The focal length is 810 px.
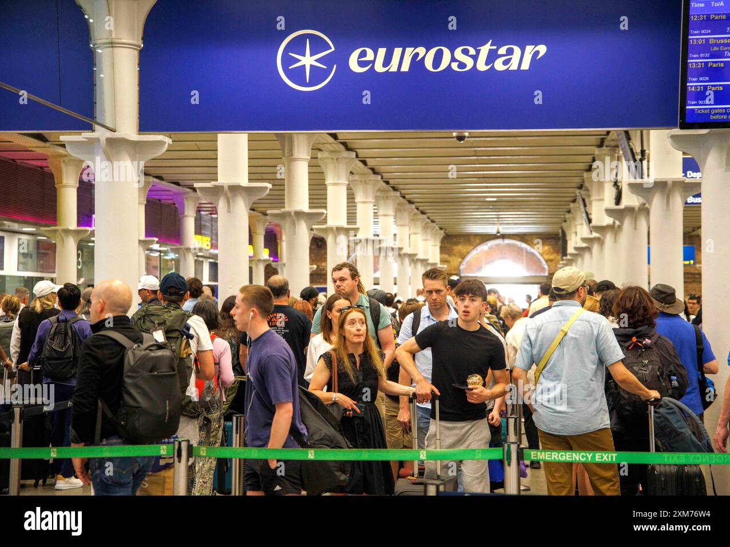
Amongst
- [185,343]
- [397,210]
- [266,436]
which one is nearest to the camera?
[266,436]

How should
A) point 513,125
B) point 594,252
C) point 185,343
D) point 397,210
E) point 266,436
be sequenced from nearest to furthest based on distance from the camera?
point 266,436, point 185,343, point 513,125, point 594,252, point 397,210

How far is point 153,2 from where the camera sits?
772 cm

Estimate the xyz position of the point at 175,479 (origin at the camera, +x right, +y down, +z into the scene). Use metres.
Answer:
(-1.14, 1.24, 4.91)

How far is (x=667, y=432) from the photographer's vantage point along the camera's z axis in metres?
5.58

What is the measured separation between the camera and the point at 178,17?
7.79m

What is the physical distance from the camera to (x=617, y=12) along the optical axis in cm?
735

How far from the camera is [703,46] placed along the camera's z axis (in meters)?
6.92

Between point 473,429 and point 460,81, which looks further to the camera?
point 460,81

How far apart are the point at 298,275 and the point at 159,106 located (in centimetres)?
1016

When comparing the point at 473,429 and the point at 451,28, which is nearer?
the point at 473,429

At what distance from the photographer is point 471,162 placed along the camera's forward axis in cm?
2487

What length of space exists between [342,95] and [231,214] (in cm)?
438

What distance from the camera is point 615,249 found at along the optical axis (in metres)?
22.3

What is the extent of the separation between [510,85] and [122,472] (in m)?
4.77

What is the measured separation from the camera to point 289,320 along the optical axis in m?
7.60

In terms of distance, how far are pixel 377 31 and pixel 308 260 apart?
10358 millimetres

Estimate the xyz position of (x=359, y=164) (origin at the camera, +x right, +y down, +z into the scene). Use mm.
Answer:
(-164, -3296, 24672)

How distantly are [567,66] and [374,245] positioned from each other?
21321 millimetres

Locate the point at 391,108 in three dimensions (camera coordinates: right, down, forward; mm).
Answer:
(245, -1517, 7492)

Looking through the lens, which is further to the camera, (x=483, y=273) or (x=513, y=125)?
(x=483, y=273)

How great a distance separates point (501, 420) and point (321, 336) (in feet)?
5.47

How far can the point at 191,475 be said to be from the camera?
657 centimetres
